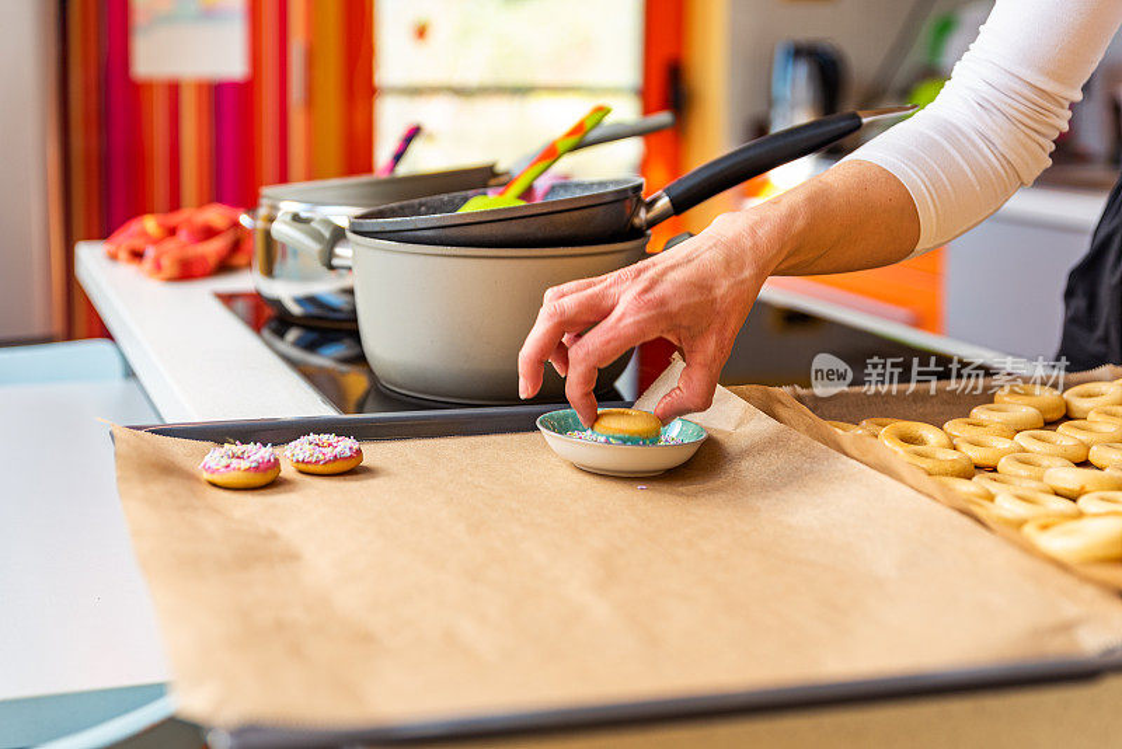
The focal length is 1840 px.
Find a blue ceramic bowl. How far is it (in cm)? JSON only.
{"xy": [616, 450], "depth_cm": 113.0}
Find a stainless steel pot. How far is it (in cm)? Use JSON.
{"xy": [464, 313], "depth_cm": 129.1}
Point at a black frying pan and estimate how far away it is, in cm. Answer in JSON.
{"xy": [598, 199], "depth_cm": 131.1}
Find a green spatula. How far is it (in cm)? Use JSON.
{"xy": [537, 166], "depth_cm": 144.6}
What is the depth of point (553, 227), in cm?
129.3
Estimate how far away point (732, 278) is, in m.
1.189
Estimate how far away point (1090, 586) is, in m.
0.949
